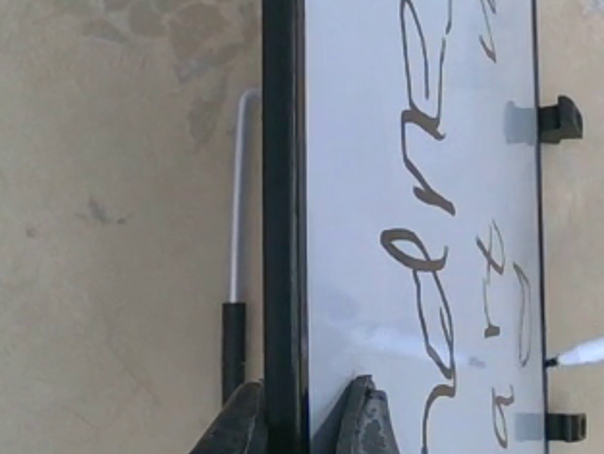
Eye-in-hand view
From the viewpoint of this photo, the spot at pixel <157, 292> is 14.2 inches away.
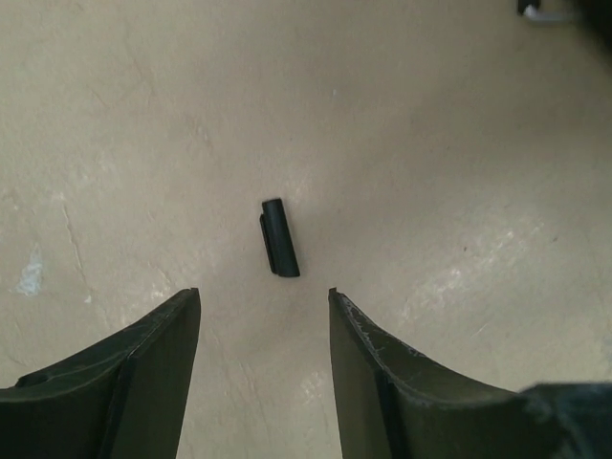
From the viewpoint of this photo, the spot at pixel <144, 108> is 8.5 inches away.
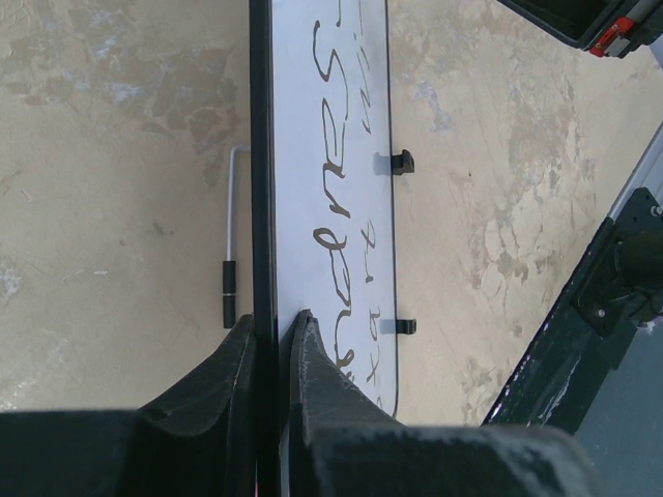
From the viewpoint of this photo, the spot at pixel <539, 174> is 20.8 inches away.
